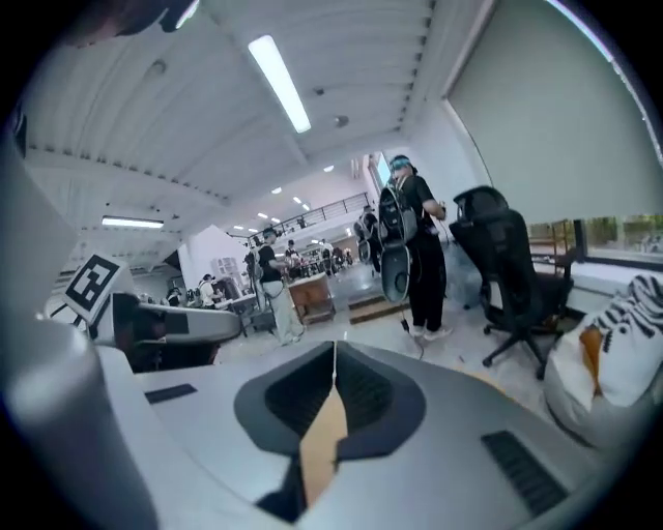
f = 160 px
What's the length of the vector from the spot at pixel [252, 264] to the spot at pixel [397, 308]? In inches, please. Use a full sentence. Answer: From the spot at pixel [252, 264] to the spot at pixel [397, 308] it is 84 in.
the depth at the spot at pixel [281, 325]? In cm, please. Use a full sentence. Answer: Relative to the camera, the spot at pixel [281, 325] sits at a depth of 214 cm.
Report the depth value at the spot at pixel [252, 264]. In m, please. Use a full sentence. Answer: Seen from the camera, the spot at pixel [252, 264] lies at a depth of 2.01 m.
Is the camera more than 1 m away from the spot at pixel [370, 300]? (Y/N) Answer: Y
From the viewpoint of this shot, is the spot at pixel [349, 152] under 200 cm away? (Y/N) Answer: N
